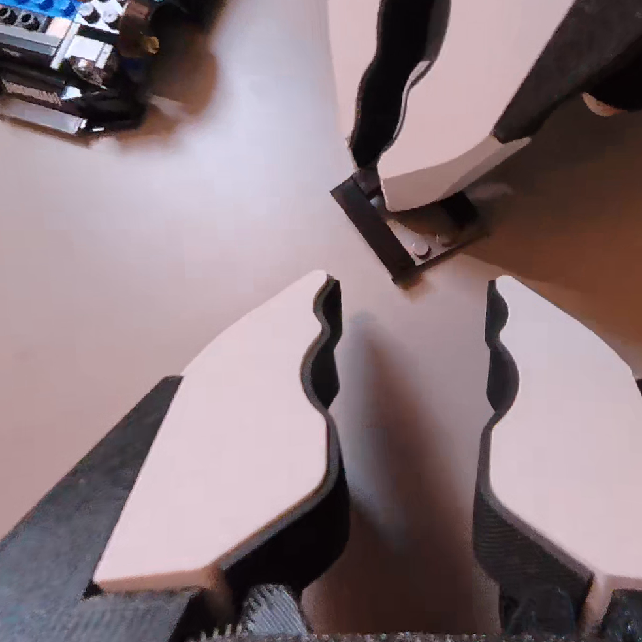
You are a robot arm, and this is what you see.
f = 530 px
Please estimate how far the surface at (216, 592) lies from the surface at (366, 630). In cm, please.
9.2 cm
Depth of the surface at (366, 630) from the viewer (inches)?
Its depth is about 5.4 in.
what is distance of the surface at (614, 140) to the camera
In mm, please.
151 mm or so.
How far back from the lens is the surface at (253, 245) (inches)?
It's 6.7 in away.
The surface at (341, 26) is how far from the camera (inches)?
About 5.2 in.
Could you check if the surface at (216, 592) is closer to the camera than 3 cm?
no
